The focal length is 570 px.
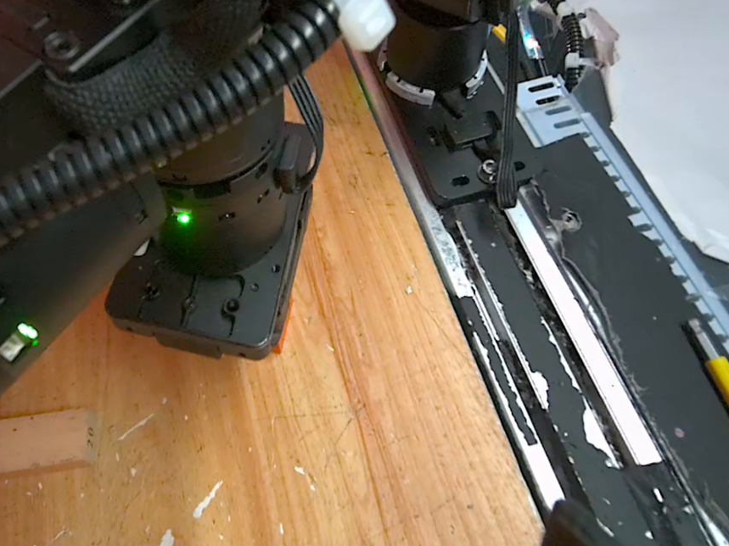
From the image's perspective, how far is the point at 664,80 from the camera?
0.41m

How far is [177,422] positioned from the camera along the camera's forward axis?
0.965ft

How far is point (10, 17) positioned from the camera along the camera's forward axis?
3.87 inches

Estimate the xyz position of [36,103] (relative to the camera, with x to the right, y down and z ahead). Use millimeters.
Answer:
(-63, -31, 98)

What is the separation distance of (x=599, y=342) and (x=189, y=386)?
215 millimetres

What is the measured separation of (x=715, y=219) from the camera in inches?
14.44

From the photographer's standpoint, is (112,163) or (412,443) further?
(412,443)

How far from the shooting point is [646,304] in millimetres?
342

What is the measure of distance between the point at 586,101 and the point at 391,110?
0.13 meters

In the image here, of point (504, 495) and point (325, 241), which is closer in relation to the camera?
point (504, 495)

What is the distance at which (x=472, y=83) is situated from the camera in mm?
384

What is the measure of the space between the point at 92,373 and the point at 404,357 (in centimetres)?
17.0

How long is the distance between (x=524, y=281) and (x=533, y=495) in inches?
4.10

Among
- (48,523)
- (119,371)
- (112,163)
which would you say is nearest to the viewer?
(112,163)

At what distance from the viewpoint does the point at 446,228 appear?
0.36m

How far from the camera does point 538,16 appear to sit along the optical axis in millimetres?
434

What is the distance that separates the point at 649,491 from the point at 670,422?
3.3 cm

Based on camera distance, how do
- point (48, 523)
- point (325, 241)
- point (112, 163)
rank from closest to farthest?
1. point (112, 163)
2. point (48, 523)
3. point (325, 241)

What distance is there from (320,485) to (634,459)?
147 mm

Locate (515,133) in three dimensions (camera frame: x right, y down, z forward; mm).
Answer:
(91, -85, 380)

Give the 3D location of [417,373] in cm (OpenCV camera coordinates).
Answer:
(2.4, 4.7, 31.5)

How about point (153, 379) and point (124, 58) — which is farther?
point (153, 379)

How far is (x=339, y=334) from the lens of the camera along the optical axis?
0.32m
